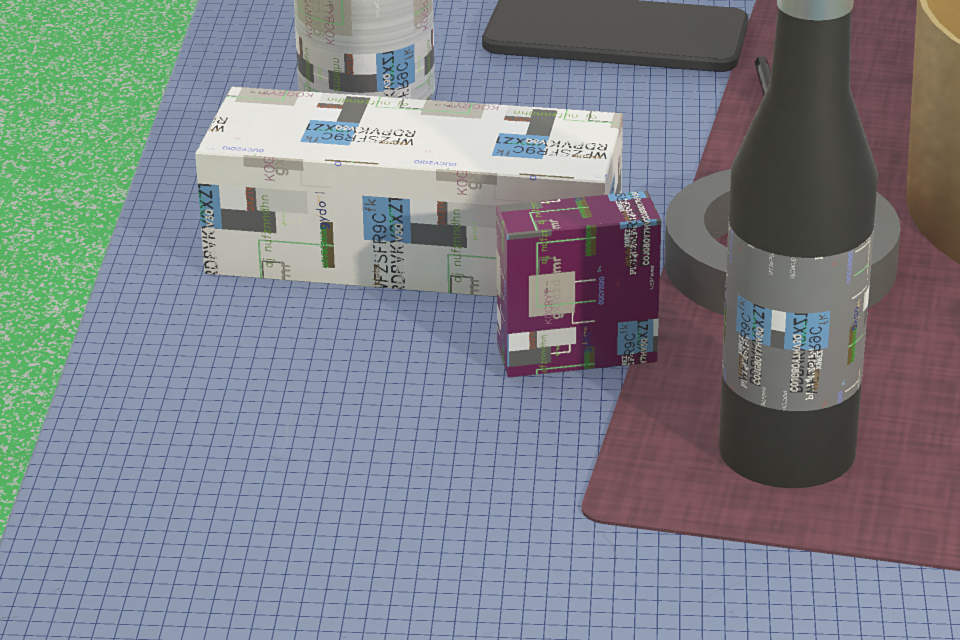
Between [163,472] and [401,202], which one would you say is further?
[401,202]

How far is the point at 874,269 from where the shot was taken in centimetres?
124.7

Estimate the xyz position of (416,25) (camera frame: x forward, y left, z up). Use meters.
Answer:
(1.400, 0.034, 0.156)

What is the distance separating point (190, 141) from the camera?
1408mm

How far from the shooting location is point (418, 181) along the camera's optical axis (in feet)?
4.08

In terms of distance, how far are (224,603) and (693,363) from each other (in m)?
0.27

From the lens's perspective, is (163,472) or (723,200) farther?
(723,200)

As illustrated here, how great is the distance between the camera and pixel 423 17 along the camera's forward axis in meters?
1.40

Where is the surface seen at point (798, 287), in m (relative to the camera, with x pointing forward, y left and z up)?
(1.080, -0.130, 0.013)

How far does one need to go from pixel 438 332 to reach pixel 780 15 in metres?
0.28

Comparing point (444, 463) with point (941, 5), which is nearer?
point (444, 463)

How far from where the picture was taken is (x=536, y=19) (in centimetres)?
150.7

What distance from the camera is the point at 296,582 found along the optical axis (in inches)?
42.70

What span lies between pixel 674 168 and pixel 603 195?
0.619ft

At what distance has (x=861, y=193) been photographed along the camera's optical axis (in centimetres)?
106.7

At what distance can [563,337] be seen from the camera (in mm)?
1201

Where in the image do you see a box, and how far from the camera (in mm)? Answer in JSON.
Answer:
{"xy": [578, 283], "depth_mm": 1187}

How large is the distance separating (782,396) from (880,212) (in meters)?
0.21
